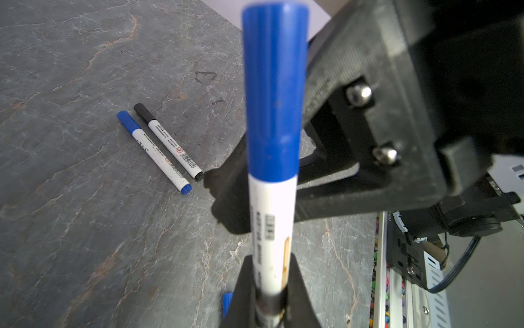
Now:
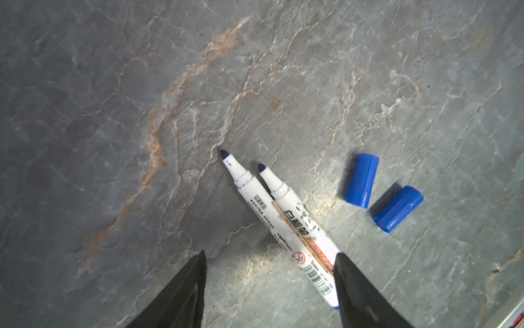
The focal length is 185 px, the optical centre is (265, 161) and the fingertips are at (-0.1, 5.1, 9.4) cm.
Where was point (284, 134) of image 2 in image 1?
[164, 310]
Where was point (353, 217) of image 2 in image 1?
out of view
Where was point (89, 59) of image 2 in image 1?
out of view
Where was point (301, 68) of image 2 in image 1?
[168, 256]
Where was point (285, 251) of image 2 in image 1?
out of view
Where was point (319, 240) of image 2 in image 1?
out of view
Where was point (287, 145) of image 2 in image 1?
[167, 318]
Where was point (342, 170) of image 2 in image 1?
[215, 312]
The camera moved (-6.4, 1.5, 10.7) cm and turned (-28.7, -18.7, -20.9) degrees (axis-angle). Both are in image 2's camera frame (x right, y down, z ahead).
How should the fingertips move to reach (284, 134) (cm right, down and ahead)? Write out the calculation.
Same point in image 1: (164, 310)
Lens distortion: small
Without the rotation = (164, 310) rotated by (28.7, 18.7, 20.9) degrees = (224, 165)
Parallax in x = 224 - 284 = -60 px
Pixels from centre = 224 - 265 = -41 px
Depth = (focal length · move right - pixels from centre · move ahead) / parallax = (185 · (-6.4) - (-41) · 10.7) / (-60) = (-1184 - (-438.7)) / (-60) = -745.3 / (-60) = 12.4 cm
Right of the camera = (x - centre x) · depth / focal length = (284 - 265) · 12.4 / 185 = 1.3 cm
Down from the camera = (y - centre y) · depth / focal length = (134 - 161) · 12.4 / 185 = -1.8 cm
Offset = (right, down, depth) - fingertips = (1.3, -1.8, 12.4) - (-0.1, 5.1, 9.4) = (1.4, -6.9, 3.0) cm
Would the fingertips close on that exact spot? no
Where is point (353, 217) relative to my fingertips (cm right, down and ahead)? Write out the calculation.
Same point in image 1: out of view, so can't triangulate
Depth ≈ 13.6 cm
Right of the camera ≈ 6.5 cm
Down from the camera ≈ 3.8 cm
Offset = (right, down, depth) - fingertips = (6.5, 3.8, 13.6) - (-0.1, 5.1, 9.4) = (6.6, -1.3, 4.2) cm
Would the fingertips close on that exact spot? no
